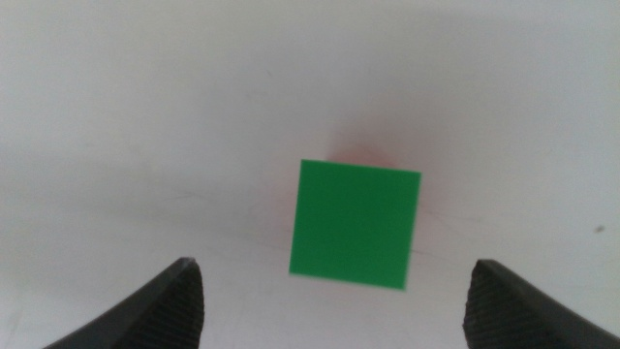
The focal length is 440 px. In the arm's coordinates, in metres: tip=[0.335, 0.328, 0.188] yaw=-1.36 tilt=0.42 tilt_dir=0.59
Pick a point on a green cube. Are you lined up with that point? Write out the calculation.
Green cube: pixel (356, 225)
Where the gripper would land: (351, 255)
Gap right in the picture ≈ 0.002 m
Gap up in the picture ≈ 0.012 m
Picture right, in the arm's axes = (cos(yaw), sin(yaw)) = (cos(-1.36), sin(-1.36)) = (0.209, -0.978)
Picture up, in the arm's axes = (-sin(yaw), cos(yaw)) = (0.978, 0.209)
Move = gap right × picture right + gap up × picture up = 0.002 × (0.209, -0.978) + 0.012 × (0.978, 0.209) = (0.012, 0.001) m
New position = tip + move = (0.335, 0.328) + (0.012, 0.001) = (0.347, 0.329) m
Distance to move = √(0.012² + 0.001²) = 0.012 m
Lined up (within 0.02 m)? 0.012 < 0.02, so yes
